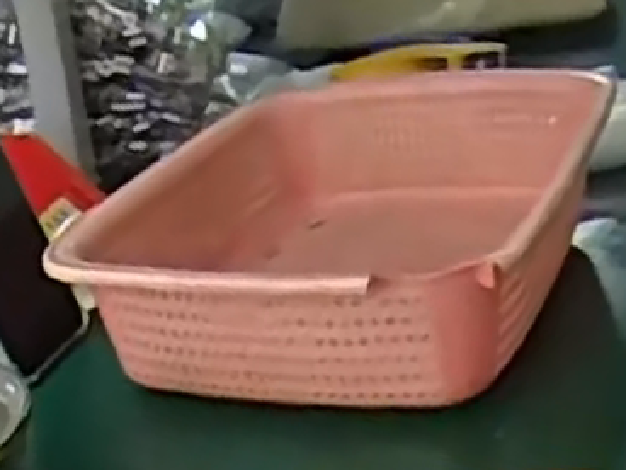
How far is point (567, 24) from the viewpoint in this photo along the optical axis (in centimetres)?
128.4

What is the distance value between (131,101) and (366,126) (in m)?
0.251

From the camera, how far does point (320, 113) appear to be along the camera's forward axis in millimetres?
753

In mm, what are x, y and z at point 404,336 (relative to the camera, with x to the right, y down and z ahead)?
(35, 40, 502)

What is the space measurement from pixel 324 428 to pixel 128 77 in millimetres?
463

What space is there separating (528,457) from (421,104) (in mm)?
312

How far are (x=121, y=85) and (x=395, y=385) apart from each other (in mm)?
484

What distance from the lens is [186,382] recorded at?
0.549 metres

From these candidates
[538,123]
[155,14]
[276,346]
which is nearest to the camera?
[276,346]

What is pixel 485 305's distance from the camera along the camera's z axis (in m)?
0.494

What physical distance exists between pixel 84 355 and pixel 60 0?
0.379 meters

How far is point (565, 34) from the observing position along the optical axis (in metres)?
1.297

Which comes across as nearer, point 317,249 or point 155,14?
point 317,249

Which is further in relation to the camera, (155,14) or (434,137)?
(155,14)

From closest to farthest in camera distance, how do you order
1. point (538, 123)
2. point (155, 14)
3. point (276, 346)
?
point (276, 346) → point (538, 123) → point (155, 14)

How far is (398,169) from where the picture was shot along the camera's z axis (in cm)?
75.1

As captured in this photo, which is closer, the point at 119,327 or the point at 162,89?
the point at 119,327

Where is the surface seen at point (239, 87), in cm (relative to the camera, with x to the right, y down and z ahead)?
(-6.4, -12.8, 110.4)

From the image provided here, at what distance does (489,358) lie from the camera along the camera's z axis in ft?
1.670

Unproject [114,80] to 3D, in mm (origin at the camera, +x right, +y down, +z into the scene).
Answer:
(-146, -114, 931)

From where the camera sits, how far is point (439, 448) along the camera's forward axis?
0.505 meters

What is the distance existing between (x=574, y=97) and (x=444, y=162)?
8.2cm

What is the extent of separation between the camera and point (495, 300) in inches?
19.47
